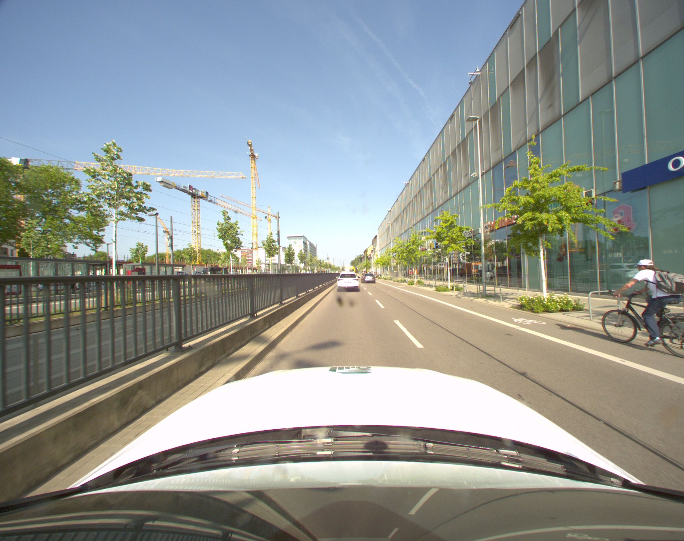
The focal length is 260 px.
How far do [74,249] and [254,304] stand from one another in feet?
147

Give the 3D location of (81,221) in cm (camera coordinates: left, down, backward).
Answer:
(3656, -641, -3524)

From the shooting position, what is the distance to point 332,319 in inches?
330

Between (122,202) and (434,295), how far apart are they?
1618 cm

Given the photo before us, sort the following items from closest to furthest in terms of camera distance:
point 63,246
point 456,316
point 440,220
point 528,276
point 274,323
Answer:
1. point 274,323
2. point 456,316
3. point 528,276
4. point 440,220
5. point 63,246

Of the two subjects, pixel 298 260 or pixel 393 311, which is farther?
pixel 298 260

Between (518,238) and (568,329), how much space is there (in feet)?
18.9

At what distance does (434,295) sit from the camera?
16035 millimetres

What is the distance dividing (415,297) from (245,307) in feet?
39.1

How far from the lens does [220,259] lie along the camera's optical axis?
49.7 meters

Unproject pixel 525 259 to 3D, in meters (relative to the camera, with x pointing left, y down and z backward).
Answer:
(-11.35, -0.58, -16.25)

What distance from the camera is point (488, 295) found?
47.9 feet

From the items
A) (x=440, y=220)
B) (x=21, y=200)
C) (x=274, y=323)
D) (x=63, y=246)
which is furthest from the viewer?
(x=21, y=200)

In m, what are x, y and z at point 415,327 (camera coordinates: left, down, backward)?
(-1.88, 1.59, -6.99)

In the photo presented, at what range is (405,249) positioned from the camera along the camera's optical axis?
30.4m

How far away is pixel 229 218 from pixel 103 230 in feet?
106

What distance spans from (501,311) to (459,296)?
18.4ft

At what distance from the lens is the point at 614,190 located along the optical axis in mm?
10624

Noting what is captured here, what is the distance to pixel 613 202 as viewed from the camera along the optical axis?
863 cm

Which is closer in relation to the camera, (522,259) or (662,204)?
(662,204)

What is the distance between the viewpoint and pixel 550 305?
365 inches

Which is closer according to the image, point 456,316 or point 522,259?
point 456,316

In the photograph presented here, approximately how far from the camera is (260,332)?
588 cm
